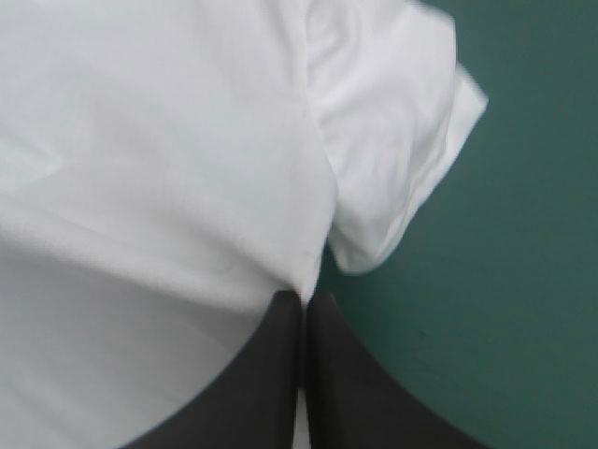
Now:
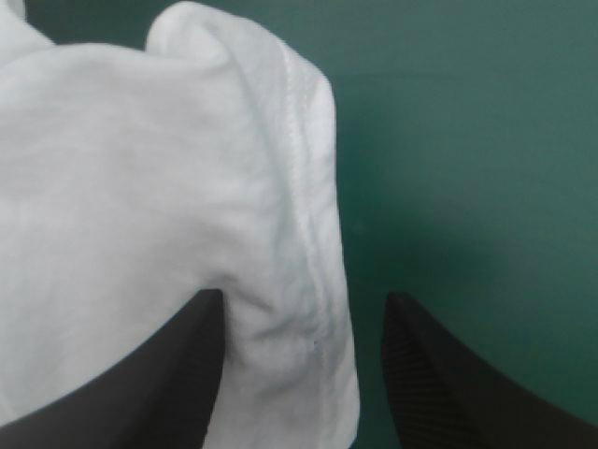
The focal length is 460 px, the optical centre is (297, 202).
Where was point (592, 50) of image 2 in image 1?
[553, 267]
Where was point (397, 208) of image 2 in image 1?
[450, 326]
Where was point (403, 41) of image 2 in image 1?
[461, 244]
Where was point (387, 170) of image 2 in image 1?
[447, 305]
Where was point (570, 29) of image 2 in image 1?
[542, 255]
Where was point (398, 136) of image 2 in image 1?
[454, 289]
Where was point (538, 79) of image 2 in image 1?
[526, 276]
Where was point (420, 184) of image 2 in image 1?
[463, 316]
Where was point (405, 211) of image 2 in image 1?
[454, 329]
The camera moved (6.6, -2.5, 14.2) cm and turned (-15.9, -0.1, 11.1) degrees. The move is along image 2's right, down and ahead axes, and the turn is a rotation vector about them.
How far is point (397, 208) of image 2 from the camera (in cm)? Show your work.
Match in image 1: (450, 326)
Lens distortion: small
Without the rotation = (450, 326) rotated by (15.9, 0.1, -11.1) degrees = (455, 166)
Disparity in x = 455 − 397 = 58 px
Pixels from centre = 455 − 297 = 158 px
Depth = (focal length × move right − pixels from centre × move ahead) ÷ disparity = (460 × 6.6 − 158 × 14.2) ÷ 58 = (3036 − 2243.6) ÷ 58 = 792.4 ÷ 58 = 13.7 cm
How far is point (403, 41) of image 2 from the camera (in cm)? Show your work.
Match in image 1: (461, 244)
Lens distortion: small
Without the rotation = (461, 244) rotated by (15.9, 0.1, -11.1) degrees = (458, 82)
Disparity in x = 458 − 403 = 55 px
Pixels from centre = 458 − 297 = 161 px
Depth = (focal length × move right − pixels from centre × move ahead) ÷ disparity = (460 × 6.6 − 161 × 14.2) ÷ 55 = (3036 − 2286.2) ÷ 55 = 749.8 ÷ 55 = 13.6 cm
